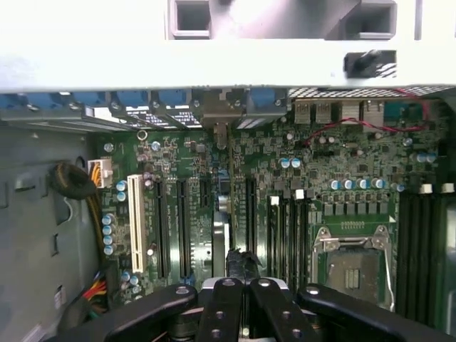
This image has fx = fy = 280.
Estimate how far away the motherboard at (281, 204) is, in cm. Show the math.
True span ≈ 27.5 cm
Edge pixels: (102, 203), (400, 206)
Span in pixels = √((400 - 102)² + (206 - 203)²) = 298 px
Distance = focal length · true span / span in pixels = 280 · 27.5 / 298 = 25.8 cm
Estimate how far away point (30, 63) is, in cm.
9.7
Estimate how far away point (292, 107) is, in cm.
23.6
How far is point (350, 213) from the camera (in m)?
0.253
